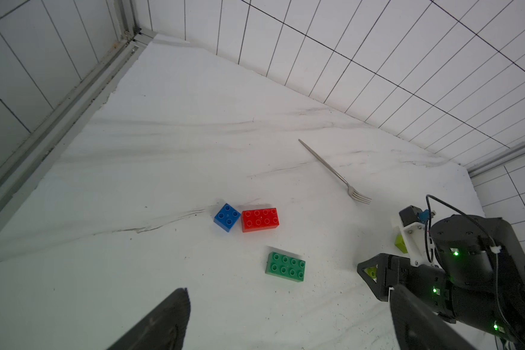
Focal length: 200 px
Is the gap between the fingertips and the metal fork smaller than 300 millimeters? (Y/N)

N

